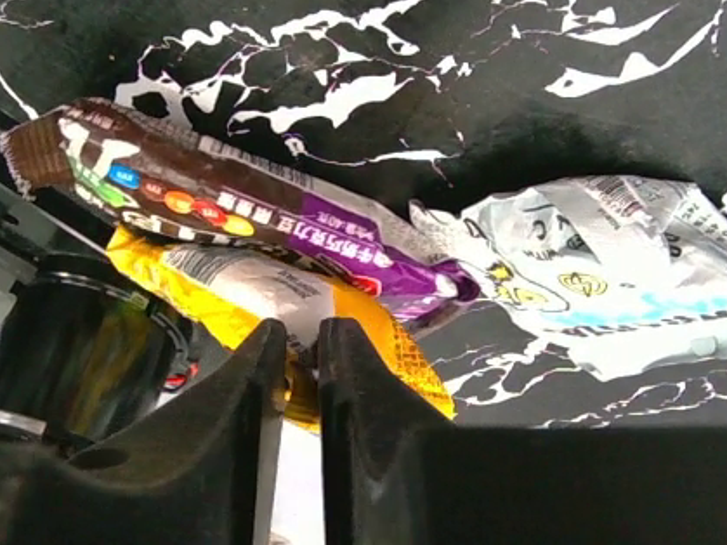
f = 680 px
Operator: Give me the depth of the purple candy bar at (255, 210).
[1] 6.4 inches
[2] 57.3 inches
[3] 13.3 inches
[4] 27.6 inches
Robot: 1
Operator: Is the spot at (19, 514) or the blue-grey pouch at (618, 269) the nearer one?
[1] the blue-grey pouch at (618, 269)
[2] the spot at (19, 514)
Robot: 2
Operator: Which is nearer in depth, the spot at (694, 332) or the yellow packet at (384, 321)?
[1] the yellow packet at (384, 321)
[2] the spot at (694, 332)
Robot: 1
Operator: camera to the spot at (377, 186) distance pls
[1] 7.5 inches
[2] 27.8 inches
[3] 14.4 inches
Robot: 1
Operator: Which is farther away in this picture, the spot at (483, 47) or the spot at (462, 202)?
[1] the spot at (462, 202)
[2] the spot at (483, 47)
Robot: 1
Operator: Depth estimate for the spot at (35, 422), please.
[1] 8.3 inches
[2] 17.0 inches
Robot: 1
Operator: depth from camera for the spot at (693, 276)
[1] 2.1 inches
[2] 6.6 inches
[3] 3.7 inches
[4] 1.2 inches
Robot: 2
